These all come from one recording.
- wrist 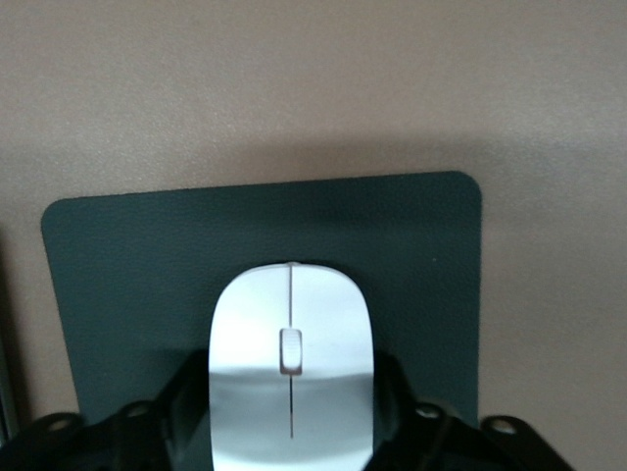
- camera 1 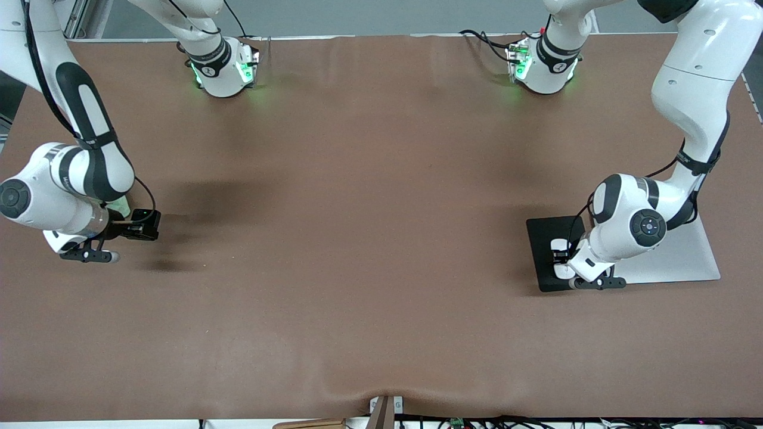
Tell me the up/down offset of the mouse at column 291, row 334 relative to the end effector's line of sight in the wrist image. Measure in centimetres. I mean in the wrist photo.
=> 3.2 centimetres up
